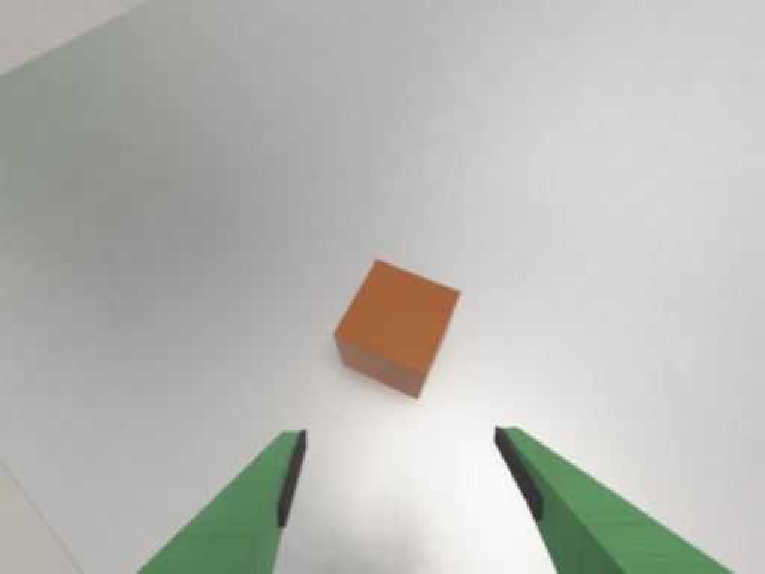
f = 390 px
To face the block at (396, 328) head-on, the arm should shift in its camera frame up.
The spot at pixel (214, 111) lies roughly 38cm from the fingertips.
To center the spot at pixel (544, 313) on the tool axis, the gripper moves 11cm to the right and 1cm up.
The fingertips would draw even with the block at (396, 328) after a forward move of 8cm.
